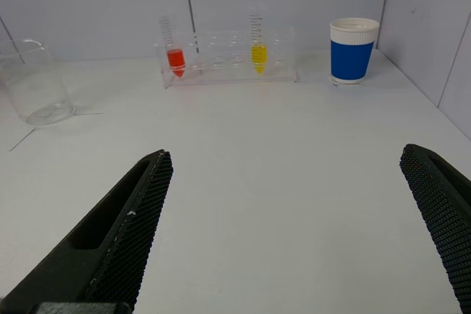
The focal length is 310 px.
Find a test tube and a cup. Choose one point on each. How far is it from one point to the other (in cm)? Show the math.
Test tube: pixel (174, 52), depth ≈ 52.0 cm
Cup: pixel (353, 31), depth ≈ 45.8 cm
Gap in the image plane ≈ 28.8 cm
Depth gap = 52.0 - 45.8 = 6.2 cm
Total distance = sqrt(gap in the image plane^2 + depth gap^2) = sqrt(28.8^2 + 6.2^2) = 29.5 cm
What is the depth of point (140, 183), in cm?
10.2
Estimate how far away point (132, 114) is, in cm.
46.3
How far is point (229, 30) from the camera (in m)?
0.652
